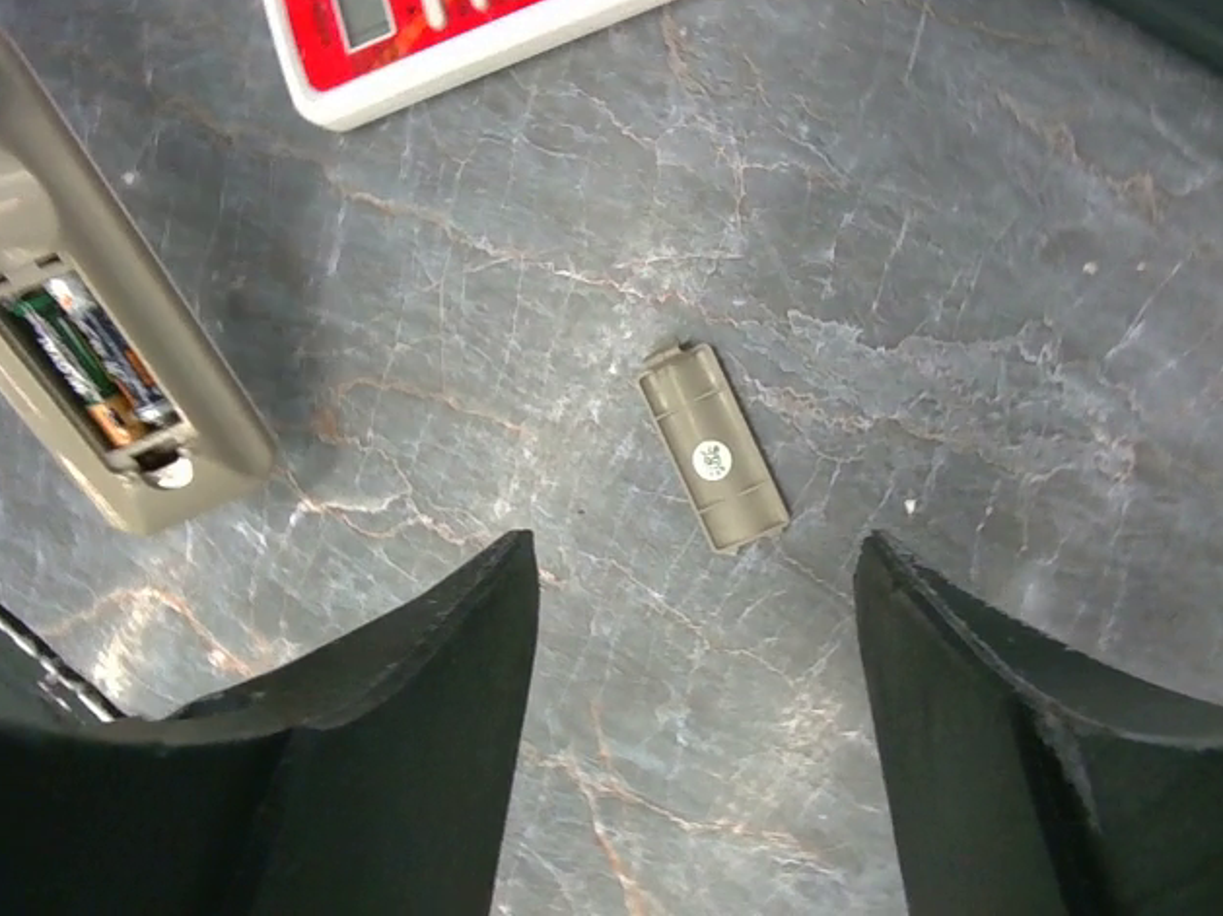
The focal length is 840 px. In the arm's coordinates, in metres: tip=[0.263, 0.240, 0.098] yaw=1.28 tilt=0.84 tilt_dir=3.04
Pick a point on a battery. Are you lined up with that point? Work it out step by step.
Battery: pixel (135, 380)
Going straight down, the gripper lands at: (765, 493)
Offset right in the picture: about -0.163 m
Offset up in the picture: about 0.032 m
Picture right, in the arm's axes = (cos(yaw), sin(yaw)) = (cos(1.28), sin(1.28)) = (0.287, 0.958)
Picture up, in the arm's axes = (-sin(yaw), cos(yaw)) = (-0.958, 0.287)
Move = offset right * picture right + offset up * picture up = -0.163 * (0.287, 0.958) + 0.032 * (-0.958, 0.287) = (-0.077, -0.147) m
Target = tip + move = (0.263, 0.240) + (-0.077, -0.147) = (0.186, 0.093) m
Length of the move = sqrt((-0.077)^2 + (-0.147)^2) = 0.166 m
Lined up (within 0.02 m)? 0.166 >= 0.02, so no
